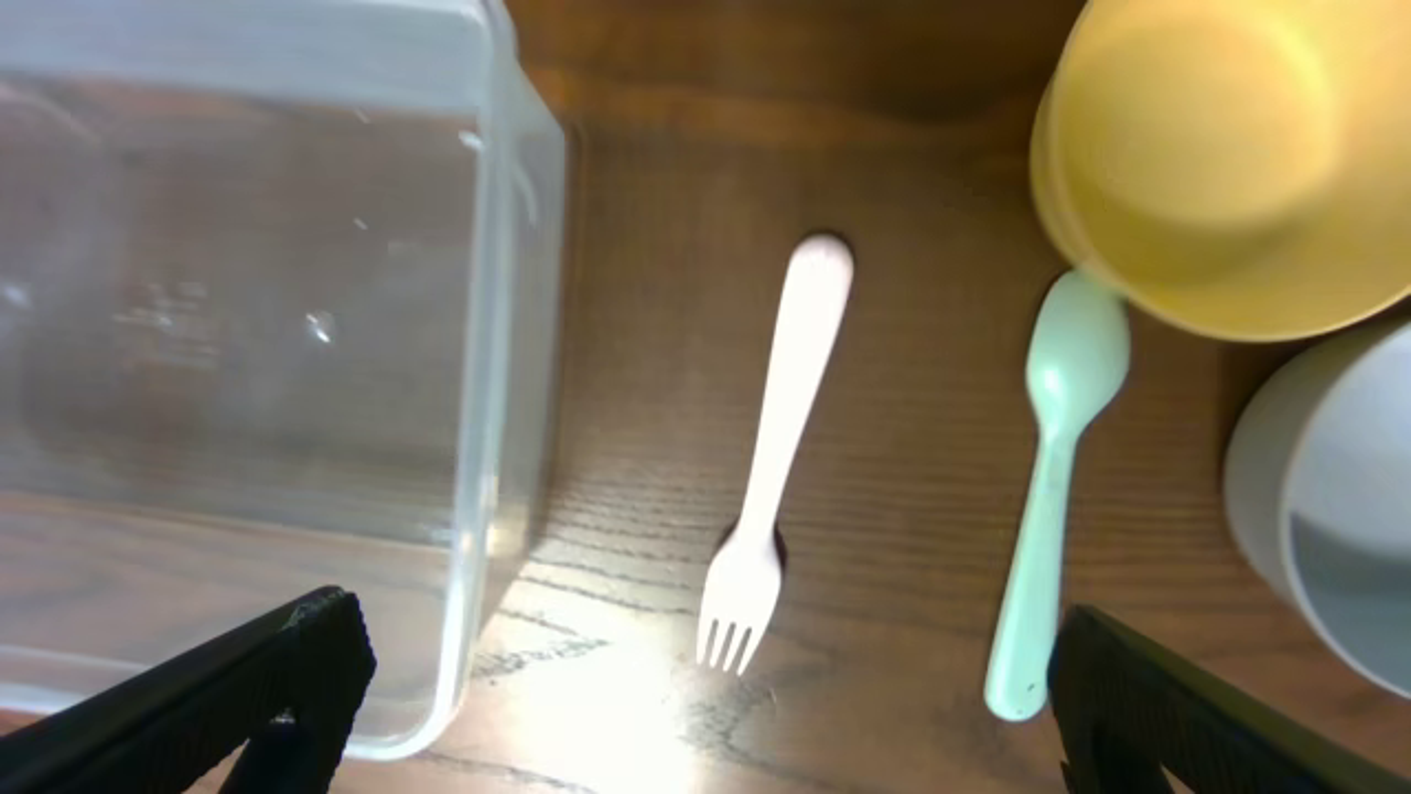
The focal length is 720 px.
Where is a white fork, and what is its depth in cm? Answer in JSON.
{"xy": [746, 572], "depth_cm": 25.0}
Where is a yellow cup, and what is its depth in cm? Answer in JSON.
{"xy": [1222, 153], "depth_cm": 23.2}
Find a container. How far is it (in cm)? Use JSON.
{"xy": [281, 157], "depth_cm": 25.1}
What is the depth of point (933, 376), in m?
0.25
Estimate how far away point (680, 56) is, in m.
0.24
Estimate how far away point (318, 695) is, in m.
0.09
